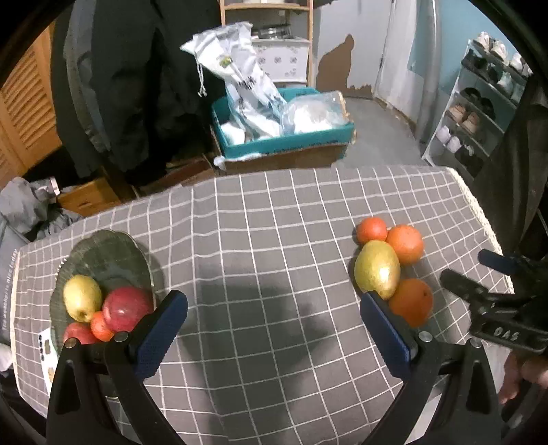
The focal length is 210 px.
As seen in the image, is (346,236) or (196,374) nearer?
(196,374)

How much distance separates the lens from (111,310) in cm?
17.3

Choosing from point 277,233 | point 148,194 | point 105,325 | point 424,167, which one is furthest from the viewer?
point 148,194

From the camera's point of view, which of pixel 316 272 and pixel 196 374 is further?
pixel 316 272

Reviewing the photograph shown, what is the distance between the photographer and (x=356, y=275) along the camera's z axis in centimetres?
24.7

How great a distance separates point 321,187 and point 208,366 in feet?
0.999

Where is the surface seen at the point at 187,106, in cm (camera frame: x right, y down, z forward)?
(-22.7, -33.3, 45.7)

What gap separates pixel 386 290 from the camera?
0.213 metres

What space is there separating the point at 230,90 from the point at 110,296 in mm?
476

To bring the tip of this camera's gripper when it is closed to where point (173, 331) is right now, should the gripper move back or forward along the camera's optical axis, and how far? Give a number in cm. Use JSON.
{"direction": "back", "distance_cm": 4.5}

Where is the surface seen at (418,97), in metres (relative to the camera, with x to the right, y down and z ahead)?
(1.123, -1.029, 1.074)

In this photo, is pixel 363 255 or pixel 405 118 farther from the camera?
pixel 405 118

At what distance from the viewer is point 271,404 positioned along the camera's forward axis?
6.69 inches

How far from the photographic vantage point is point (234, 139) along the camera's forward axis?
50.0cm

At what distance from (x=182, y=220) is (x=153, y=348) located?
249mm

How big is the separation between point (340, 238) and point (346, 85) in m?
1.702

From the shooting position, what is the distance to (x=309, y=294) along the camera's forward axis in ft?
0.837

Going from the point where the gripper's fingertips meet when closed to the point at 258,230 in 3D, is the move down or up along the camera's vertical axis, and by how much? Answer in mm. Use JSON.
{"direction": "up", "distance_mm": 35}

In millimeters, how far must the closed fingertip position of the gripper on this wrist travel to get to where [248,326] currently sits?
119

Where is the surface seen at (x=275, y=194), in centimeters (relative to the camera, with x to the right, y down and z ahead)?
(0.4, -5.7, 32.6)

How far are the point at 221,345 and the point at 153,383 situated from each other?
0.392 ft

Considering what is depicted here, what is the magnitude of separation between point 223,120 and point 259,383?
638 mm

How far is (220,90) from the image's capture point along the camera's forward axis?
52.4 centimetres

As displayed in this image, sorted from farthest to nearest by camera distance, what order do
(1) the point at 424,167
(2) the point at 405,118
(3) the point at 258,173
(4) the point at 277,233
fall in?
1. (2) the point at 405,118
2. (1) the point at 424,167
3. (3) the point at 258,173
4. (4) the point at 277,233

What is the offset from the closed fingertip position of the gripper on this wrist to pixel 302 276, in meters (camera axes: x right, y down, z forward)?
(0.039, 0.024, 0.138)

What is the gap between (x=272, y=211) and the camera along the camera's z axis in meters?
0.314

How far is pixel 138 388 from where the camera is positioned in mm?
41
